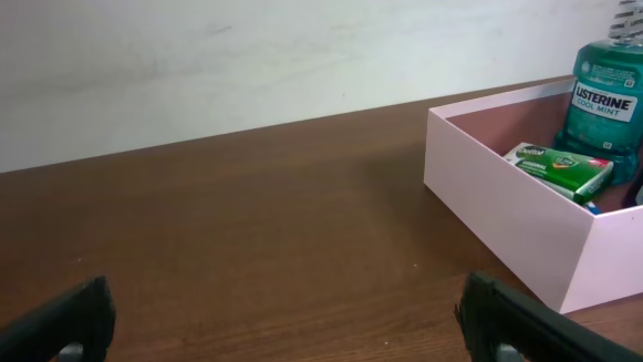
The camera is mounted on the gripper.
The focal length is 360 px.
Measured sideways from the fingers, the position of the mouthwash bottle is 315 millimeters to the right.
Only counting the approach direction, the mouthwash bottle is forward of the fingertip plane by 268 millimeters.
